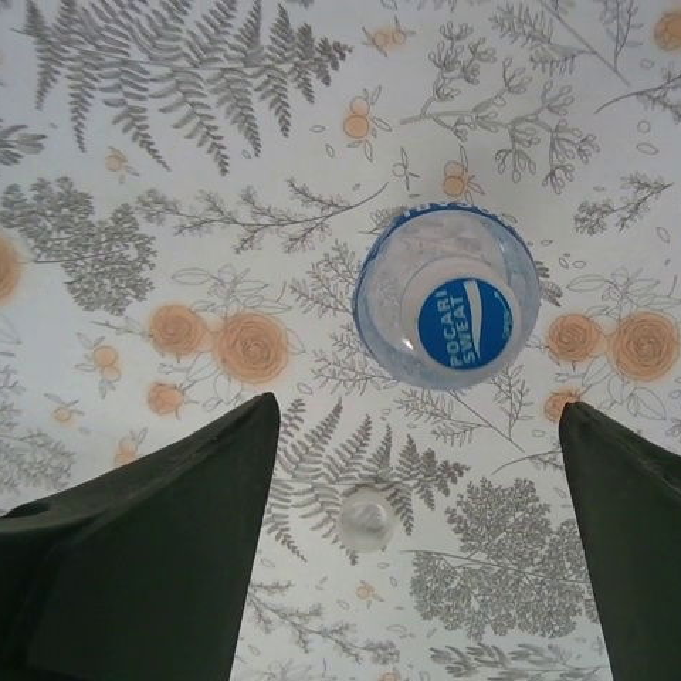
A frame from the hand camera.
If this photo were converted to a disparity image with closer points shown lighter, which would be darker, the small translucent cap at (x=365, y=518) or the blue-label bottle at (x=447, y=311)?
the small translucent cap
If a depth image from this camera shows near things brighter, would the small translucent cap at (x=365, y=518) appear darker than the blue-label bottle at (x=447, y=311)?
yes
